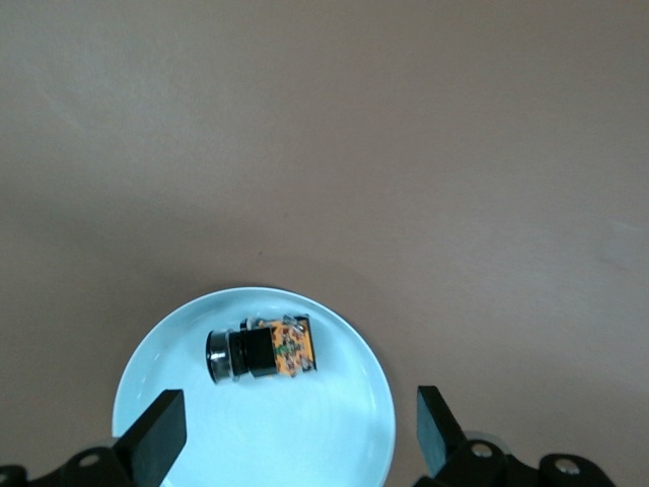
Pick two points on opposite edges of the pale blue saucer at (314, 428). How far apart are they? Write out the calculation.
Real size ≈ 17.7 cm
Edge pixels: (119, 387), (387, 387)
Size in the image = 387 - 119 = 268 px
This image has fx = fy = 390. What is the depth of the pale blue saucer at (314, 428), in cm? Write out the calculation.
Depth = focal length × real size / size in the image = 390 × 17.7 / 268 = 25.8 cm
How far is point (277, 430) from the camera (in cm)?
27.0
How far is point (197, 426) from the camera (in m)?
0.269
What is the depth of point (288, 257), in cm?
27.5
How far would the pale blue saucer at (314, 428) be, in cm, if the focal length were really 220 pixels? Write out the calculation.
Depth = focal length × real size / size in the image = 220 × 17.7 / 268 = 14.5 cm
